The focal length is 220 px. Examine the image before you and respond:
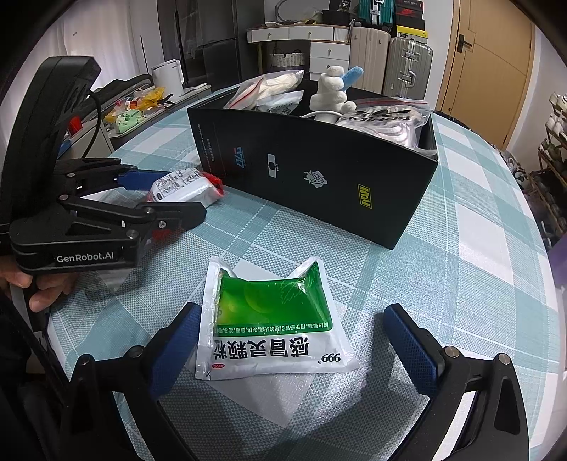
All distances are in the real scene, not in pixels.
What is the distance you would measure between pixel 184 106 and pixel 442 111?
7.454 feet

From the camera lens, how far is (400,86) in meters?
1.226

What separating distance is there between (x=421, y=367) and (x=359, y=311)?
55 millimetres

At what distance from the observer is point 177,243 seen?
0.480 feet

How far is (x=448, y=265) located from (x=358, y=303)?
83 mm

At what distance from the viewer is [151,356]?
62 mm

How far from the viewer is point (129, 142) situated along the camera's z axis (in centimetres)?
27.9

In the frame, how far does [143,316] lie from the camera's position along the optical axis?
0.112 meters

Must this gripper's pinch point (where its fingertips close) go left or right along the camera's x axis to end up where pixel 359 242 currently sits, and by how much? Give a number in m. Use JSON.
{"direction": "right", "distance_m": 0.045}

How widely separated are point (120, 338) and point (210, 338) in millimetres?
73

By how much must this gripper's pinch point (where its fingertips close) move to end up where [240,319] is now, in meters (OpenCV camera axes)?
(-0.028, 0.000, -0.028)

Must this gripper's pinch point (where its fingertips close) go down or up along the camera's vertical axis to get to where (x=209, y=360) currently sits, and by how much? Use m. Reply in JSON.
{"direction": "down", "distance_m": 0.023}

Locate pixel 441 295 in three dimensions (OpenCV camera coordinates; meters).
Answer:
(0.100, 0.034, 0.121)

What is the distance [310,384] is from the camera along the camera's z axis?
9.4 cm

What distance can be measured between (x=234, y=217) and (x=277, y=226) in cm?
3.5

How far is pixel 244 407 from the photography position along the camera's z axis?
0.282ft

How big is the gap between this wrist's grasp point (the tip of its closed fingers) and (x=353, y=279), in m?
0.039

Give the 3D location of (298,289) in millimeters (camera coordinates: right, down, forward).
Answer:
(2, 21, 106)

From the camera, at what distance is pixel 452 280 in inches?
5.02

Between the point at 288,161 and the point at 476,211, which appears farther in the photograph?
the point at 476,211

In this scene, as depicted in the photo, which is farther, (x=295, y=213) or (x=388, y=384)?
(x=295, y=213)

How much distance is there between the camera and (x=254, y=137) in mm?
128

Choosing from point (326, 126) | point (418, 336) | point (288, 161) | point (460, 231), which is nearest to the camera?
point (418, 336)

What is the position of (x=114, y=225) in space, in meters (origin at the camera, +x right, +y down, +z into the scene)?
(-0.103, -0.012, 0.093)

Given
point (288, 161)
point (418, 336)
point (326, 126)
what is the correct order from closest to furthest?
1. point (418, 336)
2. point (326, 126)
3. point (288, 161)

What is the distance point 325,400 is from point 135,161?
34.3cm

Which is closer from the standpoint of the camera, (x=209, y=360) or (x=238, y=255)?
(x=209, y=360)
